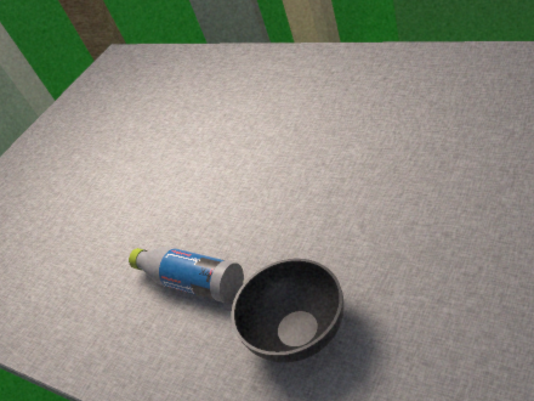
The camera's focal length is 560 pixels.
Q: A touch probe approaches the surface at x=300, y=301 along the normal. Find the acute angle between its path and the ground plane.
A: 59 deg.
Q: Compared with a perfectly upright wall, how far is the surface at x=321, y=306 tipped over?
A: 56 deg.
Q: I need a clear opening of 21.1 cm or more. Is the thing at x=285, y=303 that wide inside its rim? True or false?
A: False.
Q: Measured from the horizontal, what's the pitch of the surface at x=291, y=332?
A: 0 deg.
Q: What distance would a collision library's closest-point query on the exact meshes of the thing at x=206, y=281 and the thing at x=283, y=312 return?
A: 3.6 cm.
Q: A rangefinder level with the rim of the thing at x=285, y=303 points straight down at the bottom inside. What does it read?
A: 5.4 cm.
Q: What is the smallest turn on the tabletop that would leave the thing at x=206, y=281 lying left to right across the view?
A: 28 deg.
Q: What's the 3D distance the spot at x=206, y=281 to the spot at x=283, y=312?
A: 10.5 cm.
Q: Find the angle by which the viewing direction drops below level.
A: 41 deg.
